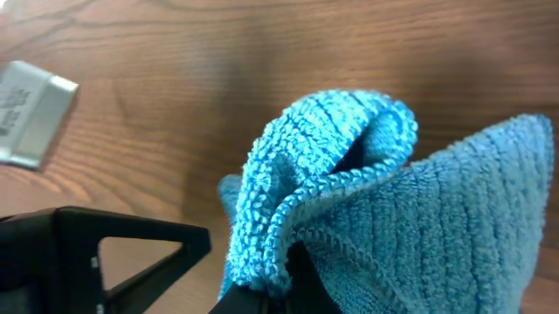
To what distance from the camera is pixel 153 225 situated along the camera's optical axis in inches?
5.97

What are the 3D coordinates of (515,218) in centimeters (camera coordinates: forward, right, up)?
(11.7, 10.0, -2.6)

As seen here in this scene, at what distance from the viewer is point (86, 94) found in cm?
35.6

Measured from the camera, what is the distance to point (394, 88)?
182 millimetres

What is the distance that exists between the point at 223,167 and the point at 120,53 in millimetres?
228

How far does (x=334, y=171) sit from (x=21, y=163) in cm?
12.3

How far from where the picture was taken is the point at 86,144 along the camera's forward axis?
328 mm

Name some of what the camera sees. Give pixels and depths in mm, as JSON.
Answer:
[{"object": "cloth", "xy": [367, 217], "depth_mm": 115}]

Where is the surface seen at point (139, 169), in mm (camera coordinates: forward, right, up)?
(276, -134, -14)

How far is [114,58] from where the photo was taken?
345mm

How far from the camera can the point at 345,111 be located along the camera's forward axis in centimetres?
9.2

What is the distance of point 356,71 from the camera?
0.646 feet

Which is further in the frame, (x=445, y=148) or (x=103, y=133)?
(x=103, y=133)

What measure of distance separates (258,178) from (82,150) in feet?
1.081

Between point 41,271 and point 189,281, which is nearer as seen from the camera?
point 41,271

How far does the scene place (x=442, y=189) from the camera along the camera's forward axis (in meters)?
0.120

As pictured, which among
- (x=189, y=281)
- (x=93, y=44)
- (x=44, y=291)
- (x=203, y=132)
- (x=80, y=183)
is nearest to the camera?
(x=44, y=291)

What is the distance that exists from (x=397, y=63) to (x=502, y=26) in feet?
0.190
